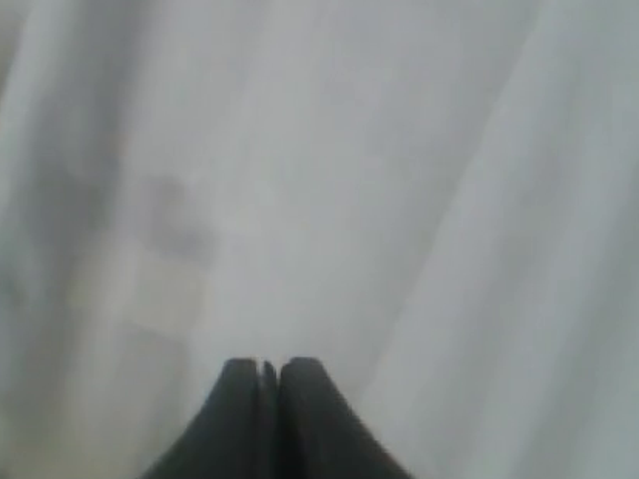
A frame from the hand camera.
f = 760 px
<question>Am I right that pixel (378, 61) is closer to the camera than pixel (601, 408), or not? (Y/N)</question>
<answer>Y</answer>
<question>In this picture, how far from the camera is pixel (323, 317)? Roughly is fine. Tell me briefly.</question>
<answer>Along the camera's viewing axis, pixel (323, 317) is 71 centimeters out.</answer>
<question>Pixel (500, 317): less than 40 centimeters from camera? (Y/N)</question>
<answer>N</answer>
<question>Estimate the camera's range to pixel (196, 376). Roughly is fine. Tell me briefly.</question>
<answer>Along the camera's viewing axis, pixel (196, 376) is 70 centimeters out.</answer>
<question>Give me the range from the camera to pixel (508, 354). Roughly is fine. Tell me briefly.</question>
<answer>Seen from the camera, pixel (508, 354) lies at a depth of 74 centimeters.</answer>
